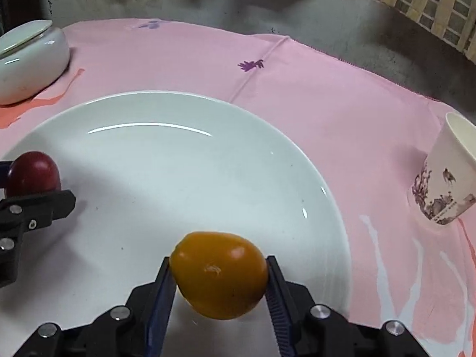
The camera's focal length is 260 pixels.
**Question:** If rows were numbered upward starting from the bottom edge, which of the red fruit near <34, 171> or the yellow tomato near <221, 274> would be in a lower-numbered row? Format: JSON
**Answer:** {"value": "the yellow tomato"}

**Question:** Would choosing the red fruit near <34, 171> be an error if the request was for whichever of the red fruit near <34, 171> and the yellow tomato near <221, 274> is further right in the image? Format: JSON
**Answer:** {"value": "yes"}

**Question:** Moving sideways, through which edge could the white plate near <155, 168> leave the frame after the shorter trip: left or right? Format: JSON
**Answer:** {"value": "left"}

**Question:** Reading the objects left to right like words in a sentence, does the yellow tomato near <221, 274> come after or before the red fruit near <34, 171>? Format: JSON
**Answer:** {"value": "after"}

